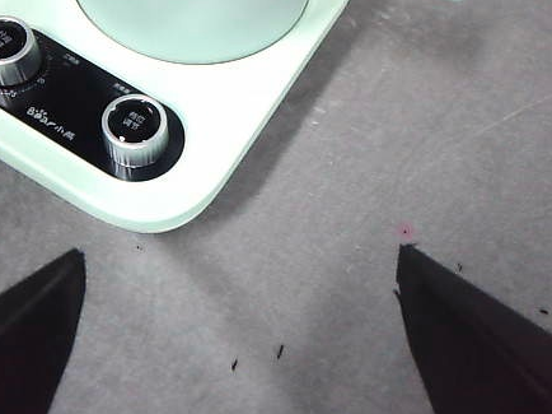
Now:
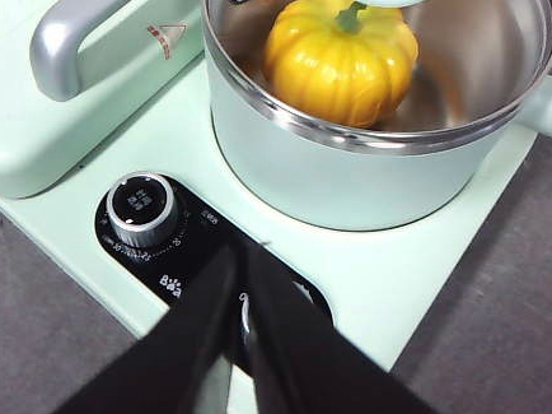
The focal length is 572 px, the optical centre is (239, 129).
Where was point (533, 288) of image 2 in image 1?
[357, 116]
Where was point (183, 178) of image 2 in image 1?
[44, 28]
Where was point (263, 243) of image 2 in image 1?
[122, 77]
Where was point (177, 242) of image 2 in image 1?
[41, 81]
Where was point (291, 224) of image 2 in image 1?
[147, 62]
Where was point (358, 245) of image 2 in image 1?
[205, 74]
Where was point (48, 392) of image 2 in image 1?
out of view
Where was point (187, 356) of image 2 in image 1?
on the gripper
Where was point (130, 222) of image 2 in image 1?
out of view
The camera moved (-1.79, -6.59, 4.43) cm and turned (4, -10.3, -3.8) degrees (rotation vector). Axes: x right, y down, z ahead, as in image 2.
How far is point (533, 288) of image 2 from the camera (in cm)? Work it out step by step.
In image 1: (357, 116)
Lens distortion: small
Corrected for the turn = (357, 116) rotated by (-4, 10.3, 3.8) degrees = (469, 168)
Disparity in y = 168 - 288 = -120 px
Pixels from centre = 168 - 129 = 39 px
Depth = (focal length * move down - pixels from centre * move ahead) / disparity = (572 * (-6.59) - 39 * 4.43) / (-120) = (-3769.48 - 172.77) / (-120) = -3942.25 / (-120) = 32.9 cm
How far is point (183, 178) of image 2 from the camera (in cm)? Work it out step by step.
In image 1: (44, 28)
Lens distortion: small
Corrected for the turn = (44, 28) rotated by (-4, 10.3, 3.8) degrees = (160, 63)
Disparity in y = 63 - 178 = -115 px
Pixels from centre = 63 - 129 = -66 px
Depth = (focal length * move down - pixels from centre * move ahead) / disparity = (572 * (-6.59) - (-66) * 4.43) / (-115) = (-3769.48 - (-292.38)) / (-115) = -3477.1 / (-115) = 30.2 cm
